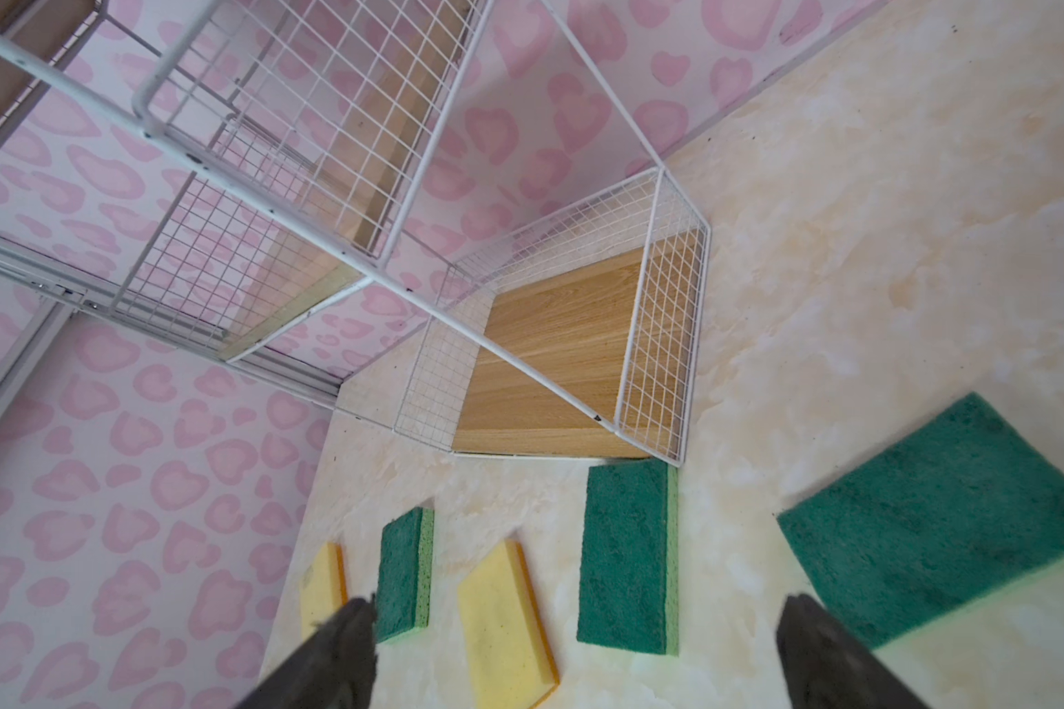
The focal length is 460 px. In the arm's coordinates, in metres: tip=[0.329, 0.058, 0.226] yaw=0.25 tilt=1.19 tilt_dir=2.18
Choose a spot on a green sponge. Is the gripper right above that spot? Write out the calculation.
Green sponge: pixel (948, 517)
Where the gripper would land: (863, 657)
Offset right in the picture ≈ 0.058 m
Offset up in the picture ≈ 0.049 m
Picture right, in the arm's axes = (cos(yaw), sin(yaw)) = (cos(0.25), sin(0.25)) = (0.969, 0.247)
Picture up, in the arm's axes = (-sin(yaw), cos(yaw)) = (-0.247, 0.969)
Move = offset right · picture right + offset up · picture up = 0.058 · (0.969, 0.247) + 0.049 · (-0.247, 0.969) = (0.044, 0.062) m
Goal = tip + move = (0.329, 0.058) + (0.044, 0.062) = (0.373, 0.120) m
Length of the move = √(0.044² + 0.062²) = 0.076 m
Lined up (within 0.02 m)? 0.076 ≥ 0.02, so no
